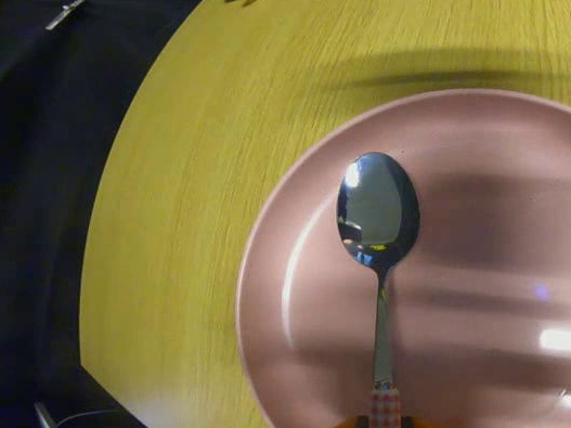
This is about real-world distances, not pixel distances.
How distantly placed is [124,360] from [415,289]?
31.3 centimetres

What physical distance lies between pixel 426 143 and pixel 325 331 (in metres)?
0.121

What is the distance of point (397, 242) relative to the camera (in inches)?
6.21

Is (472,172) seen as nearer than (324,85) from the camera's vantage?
Yes

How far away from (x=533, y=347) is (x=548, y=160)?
9.8 centimetres

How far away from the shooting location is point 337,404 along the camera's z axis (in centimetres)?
15.6

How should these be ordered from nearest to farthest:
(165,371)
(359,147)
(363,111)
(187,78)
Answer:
(359,147), (363,111), (165,371), (187,78)

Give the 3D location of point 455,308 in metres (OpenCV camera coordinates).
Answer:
(0.075, 0.047, 0.139)

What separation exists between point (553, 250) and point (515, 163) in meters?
0.050

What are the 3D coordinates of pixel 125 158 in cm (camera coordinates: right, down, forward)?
(-20.0, -8.5, 40.3)

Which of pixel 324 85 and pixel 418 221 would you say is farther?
pixel 324 85

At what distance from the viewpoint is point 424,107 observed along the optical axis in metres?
0.153

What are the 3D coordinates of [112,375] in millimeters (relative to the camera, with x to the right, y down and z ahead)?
(-212, 186, 331)

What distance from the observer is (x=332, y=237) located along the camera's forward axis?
0.596 ft

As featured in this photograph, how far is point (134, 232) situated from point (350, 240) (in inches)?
9.86

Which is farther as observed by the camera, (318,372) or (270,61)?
(270,61)

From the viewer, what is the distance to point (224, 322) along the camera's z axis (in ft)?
0.759

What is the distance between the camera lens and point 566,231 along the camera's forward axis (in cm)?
11.7

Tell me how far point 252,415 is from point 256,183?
0.584 feet

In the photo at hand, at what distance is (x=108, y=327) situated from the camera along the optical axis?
34.6 centimetres

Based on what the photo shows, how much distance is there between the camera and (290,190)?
0.590 ft

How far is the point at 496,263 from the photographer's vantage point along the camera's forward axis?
0.133m

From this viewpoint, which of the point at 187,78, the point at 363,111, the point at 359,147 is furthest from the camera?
the point at 187,78
